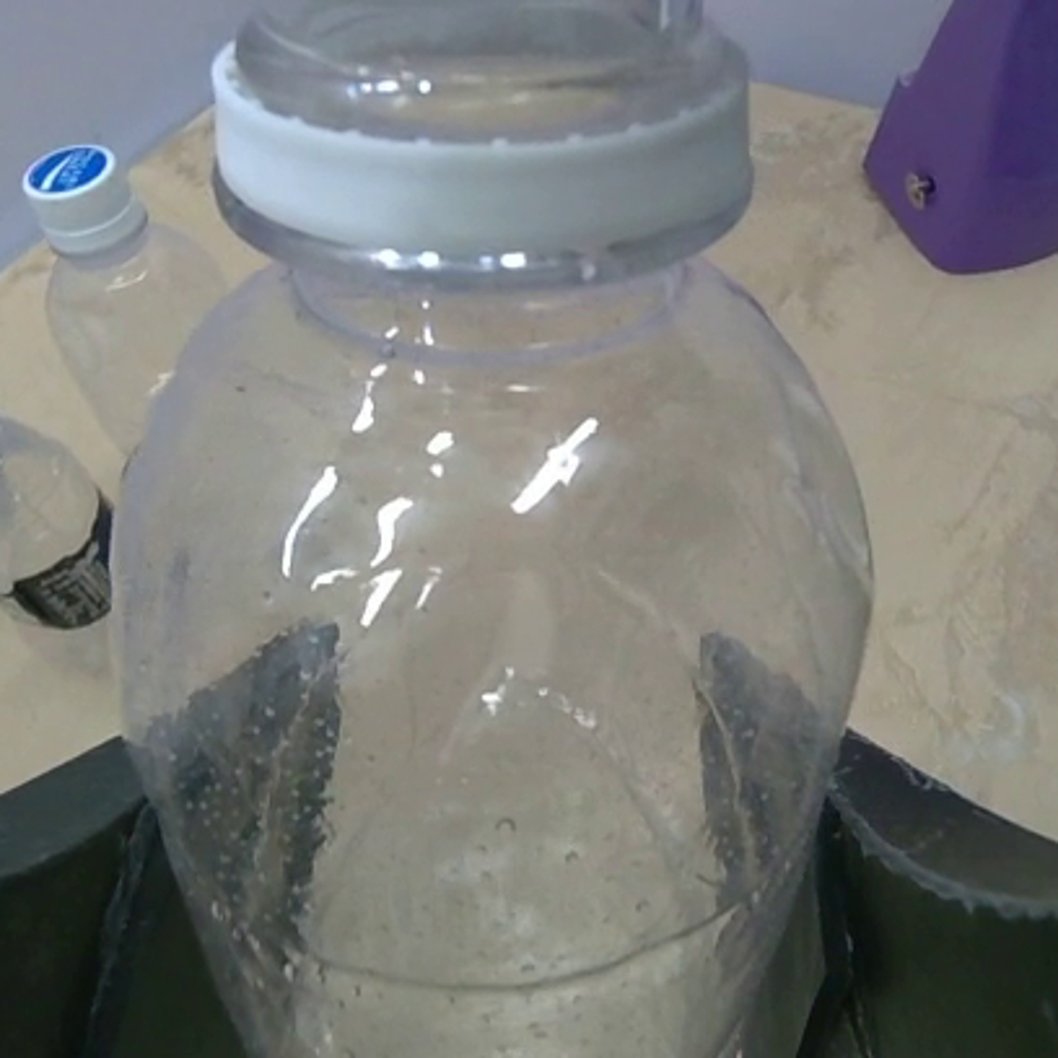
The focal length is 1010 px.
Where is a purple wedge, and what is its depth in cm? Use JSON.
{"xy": [1012, 63], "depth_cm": 47.4}
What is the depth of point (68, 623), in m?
0.403
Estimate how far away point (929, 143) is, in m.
0.537
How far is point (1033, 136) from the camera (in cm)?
49.9
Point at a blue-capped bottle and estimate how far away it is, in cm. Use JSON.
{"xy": [117, 283], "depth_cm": 33.3}
